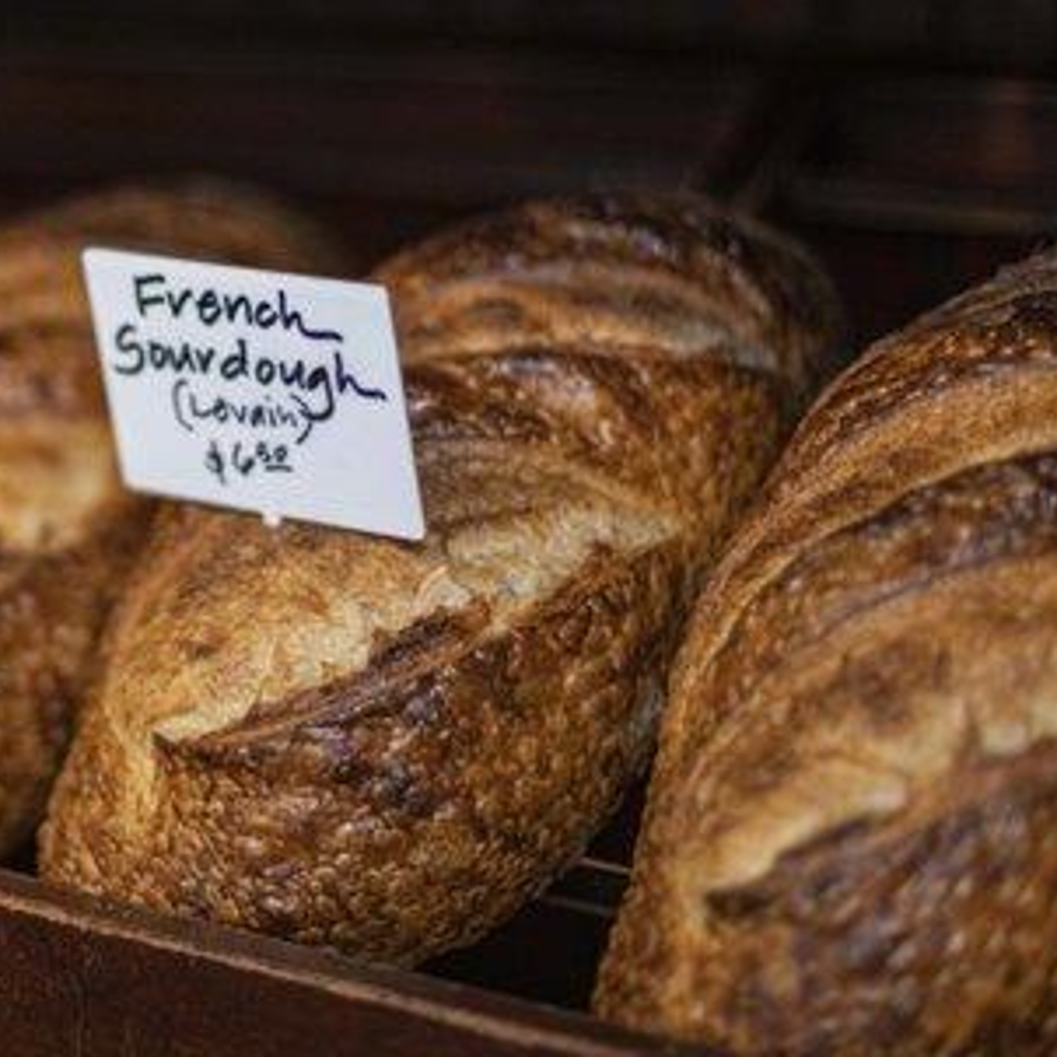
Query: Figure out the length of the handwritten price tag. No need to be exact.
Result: Lengthwise, the handwritten price tag comes in at around 8 cm.
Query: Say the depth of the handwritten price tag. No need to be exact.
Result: Relative to the camera, the handwritten price tag sits at a depth of 77 cm.
